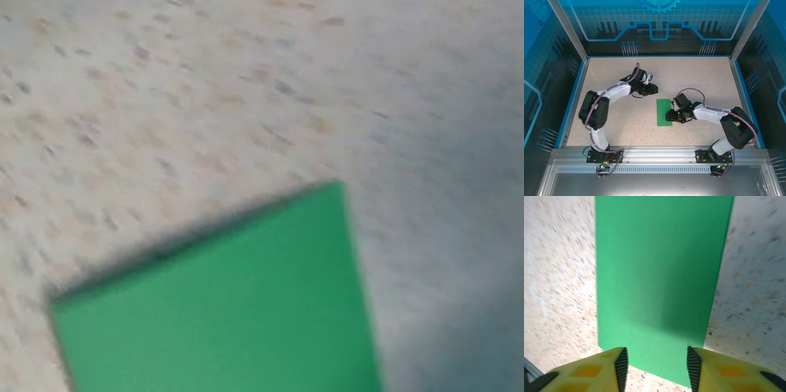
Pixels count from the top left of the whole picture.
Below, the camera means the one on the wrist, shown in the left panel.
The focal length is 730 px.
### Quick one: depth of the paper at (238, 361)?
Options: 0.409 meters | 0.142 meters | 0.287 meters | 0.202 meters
0.202 meters

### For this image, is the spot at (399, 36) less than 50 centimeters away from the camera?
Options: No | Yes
Yes

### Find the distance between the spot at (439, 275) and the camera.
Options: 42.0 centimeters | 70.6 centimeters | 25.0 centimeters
25.0 centimeters

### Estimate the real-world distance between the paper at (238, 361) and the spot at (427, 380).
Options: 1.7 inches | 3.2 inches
3.2 inches

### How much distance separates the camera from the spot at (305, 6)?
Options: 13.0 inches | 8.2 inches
8.2 inches

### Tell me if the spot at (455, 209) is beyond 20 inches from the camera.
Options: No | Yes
No

